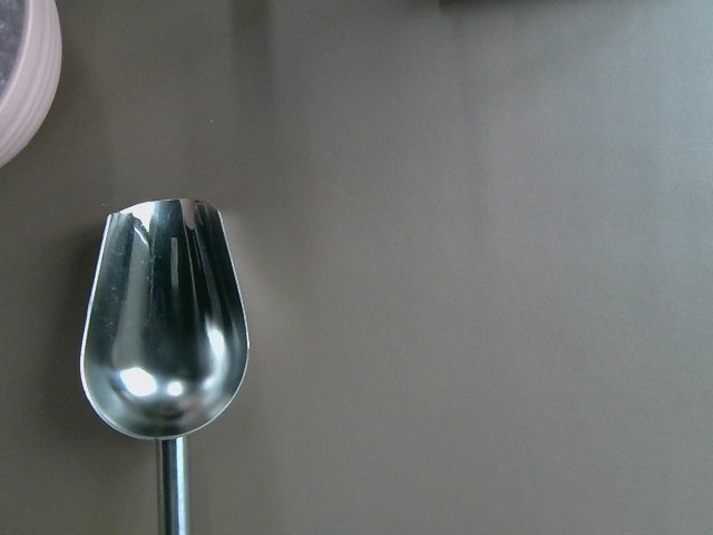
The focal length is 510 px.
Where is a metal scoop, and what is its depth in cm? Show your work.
Location: (164, 346)
Opposite edges: (82, 350), (242, 378)
Size in the image = √((242 − 82)² + (378 − 350)²) = 162 px
Actual size ≈ 9.6 cm
Distance from the camera = focal length × actual size / size in the image = 510 × 9.6 / 162 = 30.2 cm
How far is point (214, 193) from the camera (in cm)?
34.9
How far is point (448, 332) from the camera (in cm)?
36.0
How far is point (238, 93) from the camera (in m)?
0.351
